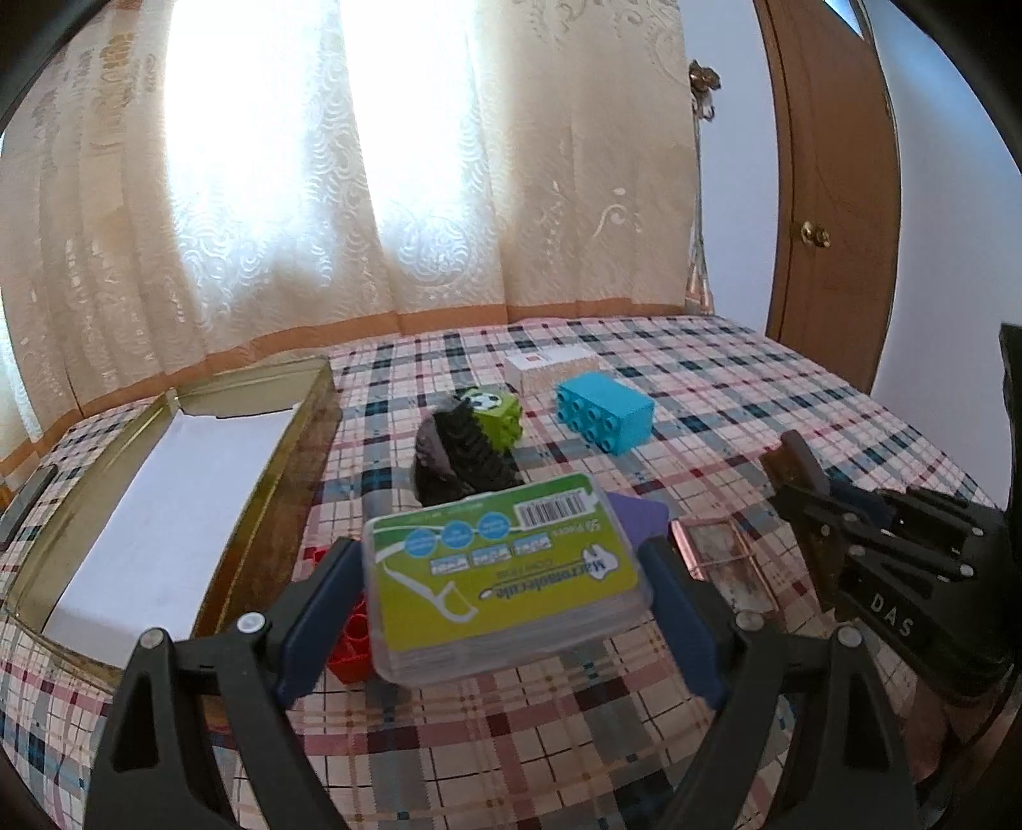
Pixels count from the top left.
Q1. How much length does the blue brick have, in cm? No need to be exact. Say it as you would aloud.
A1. eight centimetres

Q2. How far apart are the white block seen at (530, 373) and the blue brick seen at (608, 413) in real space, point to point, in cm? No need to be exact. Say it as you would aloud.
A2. ten centimetres

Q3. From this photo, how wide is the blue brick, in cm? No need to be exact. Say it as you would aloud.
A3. five centimetres

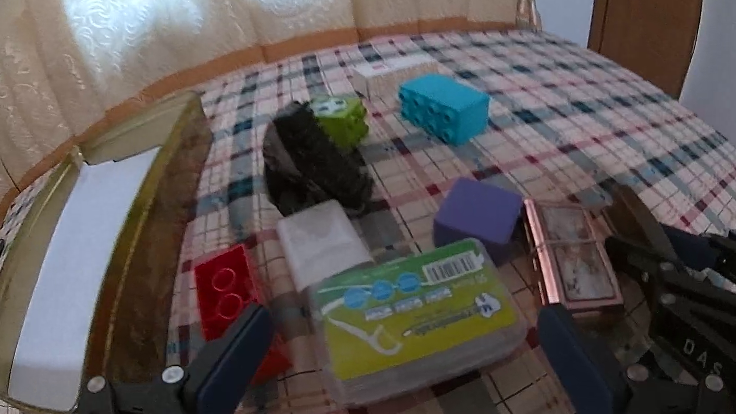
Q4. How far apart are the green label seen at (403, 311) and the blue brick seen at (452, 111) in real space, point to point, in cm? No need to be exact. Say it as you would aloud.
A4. fifteen centimetres

